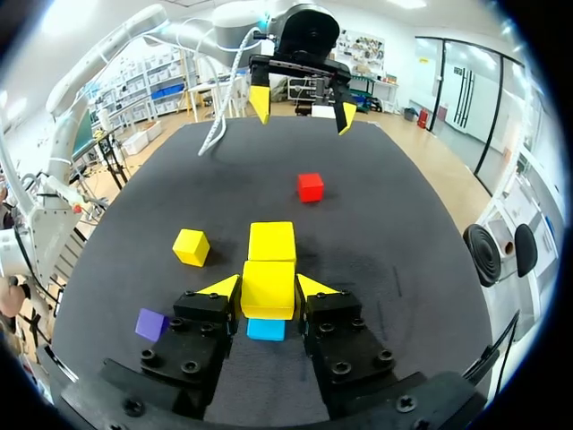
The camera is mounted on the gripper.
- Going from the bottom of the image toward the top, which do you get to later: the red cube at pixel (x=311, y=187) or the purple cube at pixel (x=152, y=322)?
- the red cube
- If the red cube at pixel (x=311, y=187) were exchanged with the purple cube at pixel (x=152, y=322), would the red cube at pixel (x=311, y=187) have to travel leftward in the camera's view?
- yes
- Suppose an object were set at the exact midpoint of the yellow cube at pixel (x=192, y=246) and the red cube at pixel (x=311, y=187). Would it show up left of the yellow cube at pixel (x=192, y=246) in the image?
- no
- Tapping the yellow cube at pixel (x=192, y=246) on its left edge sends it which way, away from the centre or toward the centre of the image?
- toward the centre
